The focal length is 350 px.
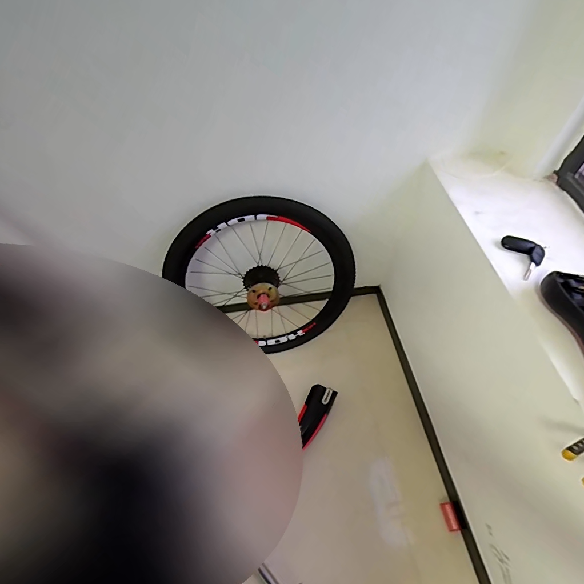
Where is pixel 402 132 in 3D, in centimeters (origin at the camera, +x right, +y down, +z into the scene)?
(23.9, -34.3, 76.0)

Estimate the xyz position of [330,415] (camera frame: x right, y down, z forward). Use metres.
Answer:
(0.110, 0.352, 1.003)

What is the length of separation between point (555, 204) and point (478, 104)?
26.7cm

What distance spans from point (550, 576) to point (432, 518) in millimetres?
276

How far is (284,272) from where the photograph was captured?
972 millimetres

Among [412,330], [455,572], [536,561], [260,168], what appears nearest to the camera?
[260,168]

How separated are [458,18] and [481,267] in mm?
539

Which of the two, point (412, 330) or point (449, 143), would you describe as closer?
point (449, 143)

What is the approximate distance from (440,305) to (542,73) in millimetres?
589

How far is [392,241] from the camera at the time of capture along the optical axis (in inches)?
43.40

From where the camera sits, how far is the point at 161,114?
0.315m

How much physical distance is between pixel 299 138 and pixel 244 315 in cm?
60.8

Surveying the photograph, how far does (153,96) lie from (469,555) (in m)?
1.103

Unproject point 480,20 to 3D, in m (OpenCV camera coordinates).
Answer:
(0.330, -0.477, 0.618)

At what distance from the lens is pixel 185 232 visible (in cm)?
86.4

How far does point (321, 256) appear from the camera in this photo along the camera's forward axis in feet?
3.162

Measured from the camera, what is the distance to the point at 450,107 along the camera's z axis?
0.741 metres

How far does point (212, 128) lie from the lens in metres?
0.431

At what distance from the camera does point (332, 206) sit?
83.0cm

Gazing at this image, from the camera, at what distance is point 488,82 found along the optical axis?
0.703 m

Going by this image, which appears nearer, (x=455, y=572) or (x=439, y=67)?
(x=439, y=67)

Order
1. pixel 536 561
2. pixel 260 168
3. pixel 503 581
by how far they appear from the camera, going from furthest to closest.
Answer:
pixel 503 581 > pixel 536 561 > pixel 260 168

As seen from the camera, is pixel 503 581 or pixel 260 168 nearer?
pixel 260 168
